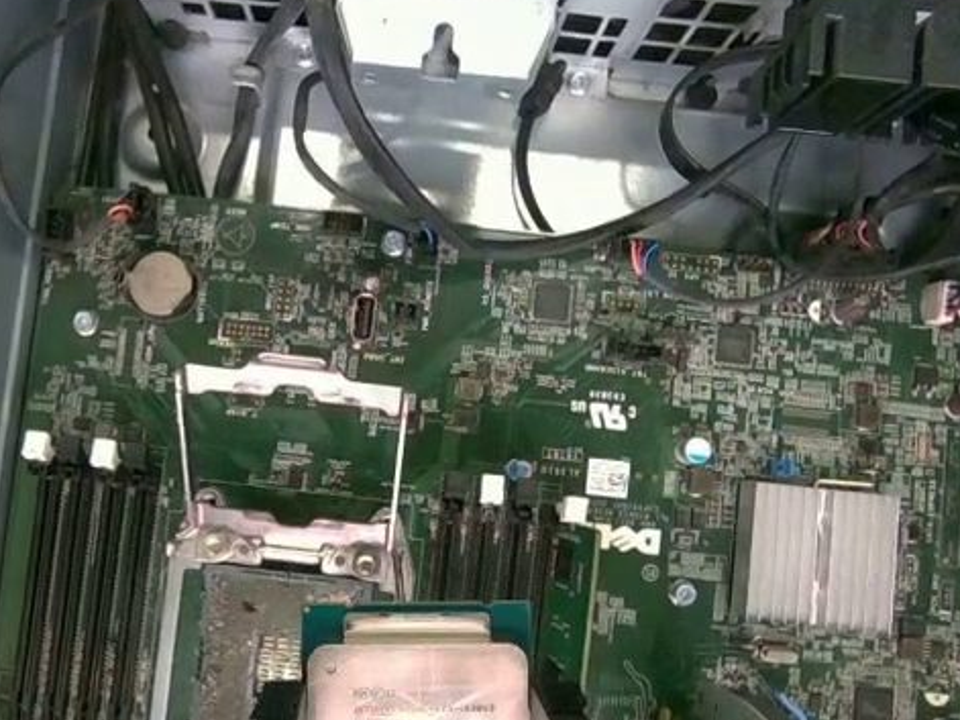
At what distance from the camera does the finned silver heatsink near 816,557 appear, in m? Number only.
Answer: 0.237
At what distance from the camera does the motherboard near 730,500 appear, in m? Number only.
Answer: 0.249
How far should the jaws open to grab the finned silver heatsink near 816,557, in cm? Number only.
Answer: 4.7
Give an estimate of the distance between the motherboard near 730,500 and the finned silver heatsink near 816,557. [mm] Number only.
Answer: 28
